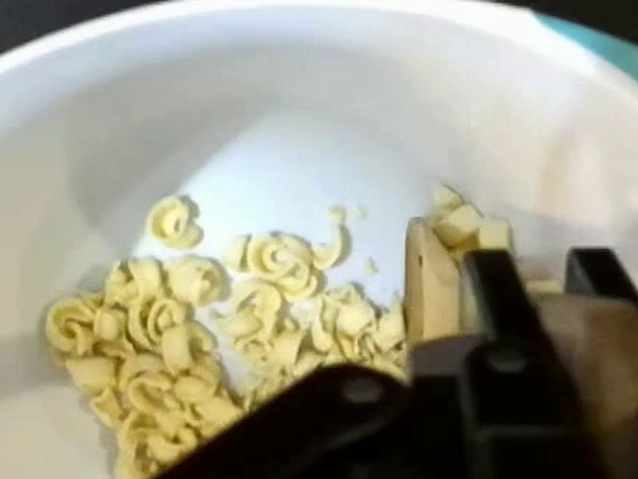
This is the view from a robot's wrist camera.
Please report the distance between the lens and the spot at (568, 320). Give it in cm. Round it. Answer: 14 centimetres
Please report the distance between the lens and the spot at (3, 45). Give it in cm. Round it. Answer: 38 centimetres
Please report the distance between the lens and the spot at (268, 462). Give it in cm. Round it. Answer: 11 centimetres
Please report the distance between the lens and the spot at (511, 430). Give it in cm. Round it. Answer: 11 centimetres
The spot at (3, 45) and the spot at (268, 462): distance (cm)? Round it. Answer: 31 centimetres
